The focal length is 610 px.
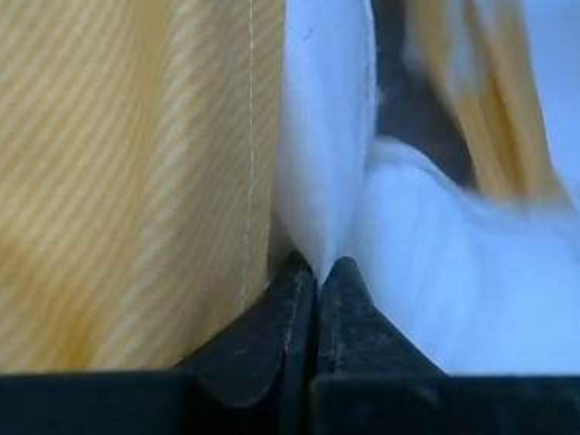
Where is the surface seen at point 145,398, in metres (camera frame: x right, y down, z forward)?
(-0.009, 0.011, 0.039)

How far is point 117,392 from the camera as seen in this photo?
0.037m

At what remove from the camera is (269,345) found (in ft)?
0.305

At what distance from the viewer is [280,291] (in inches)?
4.72

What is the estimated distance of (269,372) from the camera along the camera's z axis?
82 mm

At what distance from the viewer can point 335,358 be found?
0.286 feet

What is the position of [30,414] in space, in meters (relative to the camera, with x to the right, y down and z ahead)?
(-0.014, 0.011, 0.036)

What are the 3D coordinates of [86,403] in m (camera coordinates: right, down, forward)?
(-0.011, 0.010, 0.036)

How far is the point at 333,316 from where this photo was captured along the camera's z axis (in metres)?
0.106

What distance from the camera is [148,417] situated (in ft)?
0.128

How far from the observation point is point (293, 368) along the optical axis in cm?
8.7

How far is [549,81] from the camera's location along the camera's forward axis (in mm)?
426
